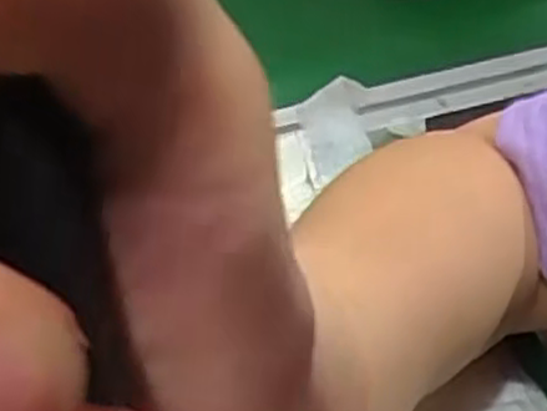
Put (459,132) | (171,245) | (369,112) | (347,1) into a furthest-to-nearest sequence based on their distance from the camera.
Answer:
(347,1) > (369,112) > (459,132) > (171,245)

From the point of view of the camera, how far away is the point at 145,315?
106 mm

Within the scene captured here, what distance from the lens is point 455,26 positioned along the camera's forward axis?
0.642m

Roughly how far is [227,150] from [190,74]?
0.44 inches

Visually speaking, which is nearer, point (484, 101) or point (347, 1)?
point (484, 101)

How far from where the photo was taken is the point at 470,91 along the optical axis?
48.7cm

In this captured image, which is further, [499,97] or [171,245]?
[499,97]

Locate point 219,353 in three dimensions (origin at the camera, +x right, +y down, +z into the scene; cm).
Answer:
(-0.6, 1.8, 10.9)

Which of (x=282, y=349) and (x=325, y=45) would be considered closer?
(x=282, y=349)

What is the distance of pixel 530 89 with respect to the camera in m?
0.486

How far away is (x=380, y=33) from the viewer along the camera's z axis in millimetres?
609

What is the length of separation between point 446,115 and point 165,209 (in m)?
0.392

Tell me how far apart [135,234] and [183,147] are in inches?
0.45

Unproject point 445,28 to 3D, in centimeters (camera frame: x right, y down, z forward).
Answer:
(12.4, -12.8, 63.5)

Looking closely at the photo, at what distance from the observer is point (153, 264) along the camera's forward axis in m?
0.104

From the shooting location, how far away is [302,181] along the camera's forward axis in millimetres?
436

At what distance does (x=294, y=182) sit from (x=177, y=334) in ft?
1.088

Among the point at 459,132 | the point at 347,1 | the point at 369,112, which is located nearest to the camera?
the point at 459,132

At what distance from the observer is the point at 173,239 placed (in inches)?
4.05

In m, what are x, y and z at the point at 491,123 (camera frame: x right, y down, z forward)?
(0.082, -0.031, 0.331)

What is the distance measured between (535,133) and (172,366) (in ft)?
0.722

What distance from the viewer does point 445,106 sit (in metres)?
0.482

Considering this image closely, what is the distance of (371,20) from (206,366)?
0.515 meters
